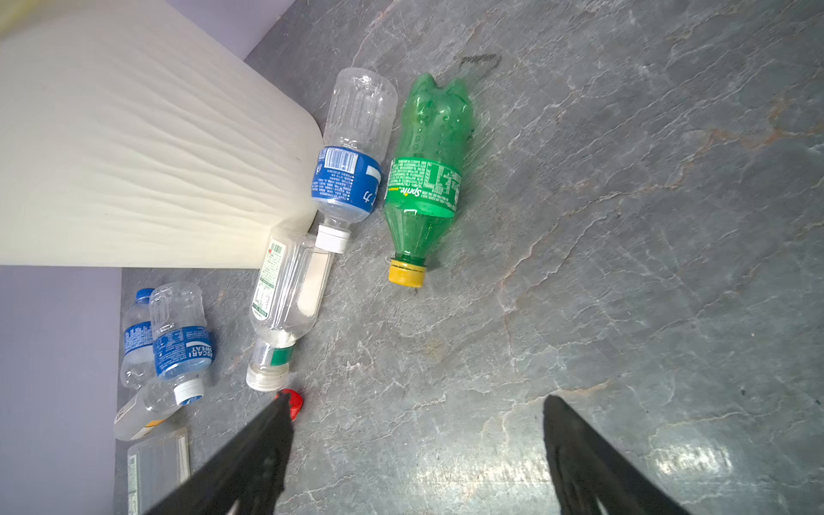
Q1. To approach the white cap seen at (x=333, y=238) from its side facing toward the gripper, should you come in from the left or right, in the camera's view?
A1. right

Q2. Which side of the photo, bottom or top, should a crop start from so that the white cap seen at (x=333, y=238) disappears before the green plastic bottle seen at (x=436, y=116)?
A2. bottom

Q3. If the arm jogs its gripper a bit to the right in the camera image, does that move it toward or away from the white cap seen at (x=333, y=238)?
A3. away from

